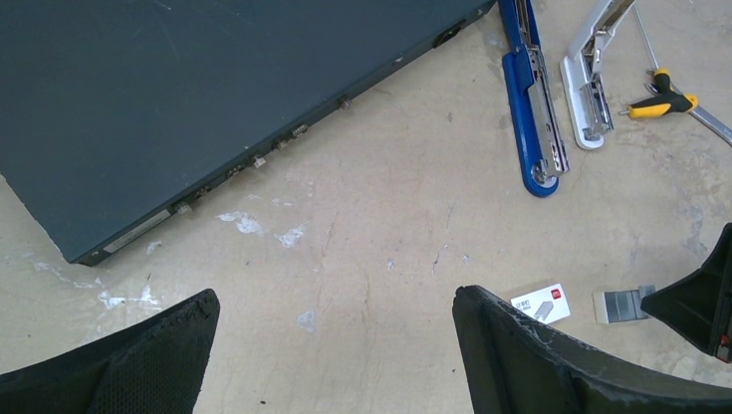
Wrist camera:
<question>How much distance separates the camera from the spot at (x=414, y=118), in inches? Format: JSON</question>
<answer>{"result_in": 16.1}</answer>
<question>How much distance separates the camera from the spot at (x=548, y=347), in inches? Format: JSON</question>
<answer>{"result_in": 3.6}</answer>
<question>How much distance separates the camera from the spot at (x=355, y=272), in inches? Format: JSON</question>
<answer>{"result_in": 14.2}</answer>
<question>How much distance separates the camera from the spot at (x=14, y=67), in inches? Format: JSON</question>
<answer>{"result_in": 11.6}</answer>
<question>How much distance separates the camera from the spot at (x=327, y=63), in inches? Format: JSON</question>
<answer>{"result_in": 13.9}</answer>
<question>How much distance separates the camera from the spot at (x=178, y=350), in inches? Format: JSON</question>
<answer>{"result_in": 4.4}</answer>
